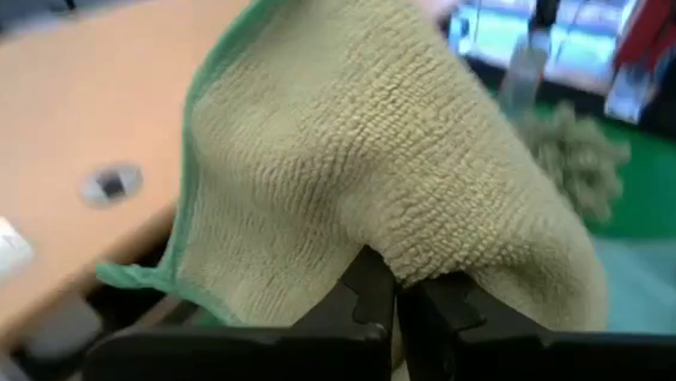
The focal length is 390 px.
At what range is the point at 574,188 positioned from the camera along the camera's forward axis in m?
0.370

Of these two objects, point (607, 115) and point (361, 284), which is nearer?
point (361, 284)

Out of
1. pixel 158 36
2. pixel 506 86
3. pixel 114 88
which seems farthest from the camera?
pixel 158 36

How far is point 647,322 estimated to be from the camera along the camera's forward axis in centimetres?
35.3

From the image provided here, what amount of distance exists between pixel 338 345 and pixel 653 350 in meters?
0.028

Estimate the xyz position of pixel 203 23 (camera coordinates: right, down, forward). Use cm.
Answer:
(-30.5, -38.1, 88.3)

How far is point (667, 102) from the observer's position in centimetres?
57.8

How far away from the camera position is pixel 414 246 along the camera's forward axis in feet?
0.273

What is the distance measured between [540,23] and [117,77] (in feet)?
2.325

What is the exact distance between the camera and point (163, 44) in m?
0.813

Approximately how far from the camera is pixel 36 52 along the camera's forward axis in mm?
806

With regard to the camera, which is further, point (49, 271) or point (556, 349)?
point (49, 271)

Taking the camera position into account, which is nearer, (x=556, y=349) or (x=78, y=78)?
(x=556, y=349)

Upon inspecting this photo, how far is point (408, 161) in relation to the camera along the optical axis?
8.6cm

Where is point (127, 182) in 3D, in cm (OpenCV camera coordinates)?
(-28.0, -1.0, 52.0)

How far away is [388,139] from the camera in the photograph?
87mm

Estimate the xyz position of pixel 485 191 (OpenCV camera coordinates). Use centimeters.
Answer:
(3.2, 0.0, 8.4)

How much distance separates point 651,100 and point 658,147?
0.089 meters

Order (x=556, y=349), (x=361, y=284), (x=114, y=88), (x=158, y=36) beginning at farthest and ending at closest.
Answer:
(x=158, y=36) → (x=114, y=88) → (x=361, y=284) → (x=556, y=349)

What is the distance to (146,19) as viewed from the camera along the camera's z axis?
0.909m

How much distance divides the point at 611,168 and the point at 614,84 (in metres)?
0.396

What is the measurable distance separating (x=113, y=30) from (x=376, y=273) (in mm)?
1013
